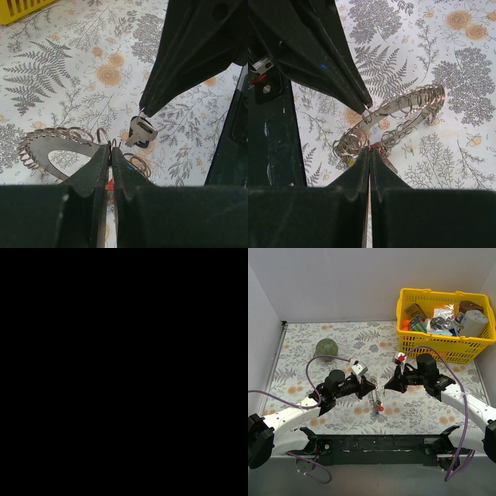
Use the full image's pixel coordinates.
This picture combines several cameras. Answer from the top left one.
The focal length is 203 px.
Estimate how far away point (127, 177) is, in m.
0.087
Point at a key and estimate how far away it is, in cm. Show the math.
Location: (140, 129)
Opposite edges: (130, 130), (156, 136)
Size in pixels = sqrt((156 - 130)**2 + (136 - 130)**2) = 27 px
Real size ~ 2.4 cm
Depth = focal length * real size / size in pixels = 203 * 2.4 / 27 = 18.0 cm
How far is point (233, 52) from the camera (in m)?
0.149
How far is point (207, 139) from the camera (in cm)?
36.5
